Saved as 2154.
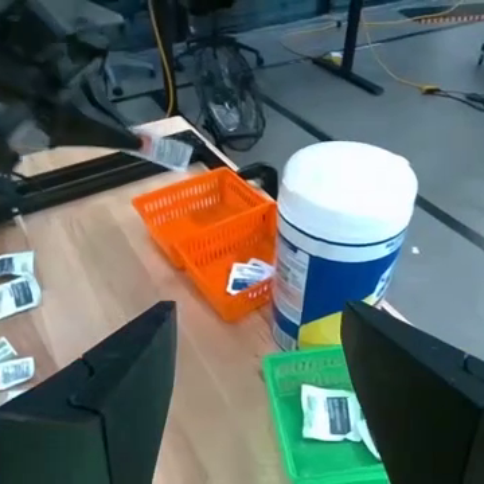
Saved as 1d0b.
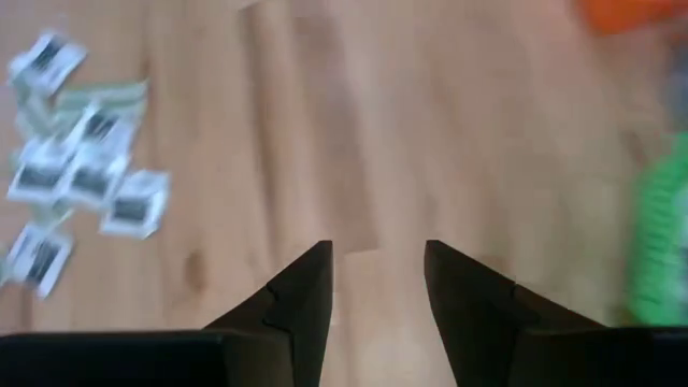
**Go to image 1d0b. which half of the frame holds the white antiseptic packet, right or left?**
Left.

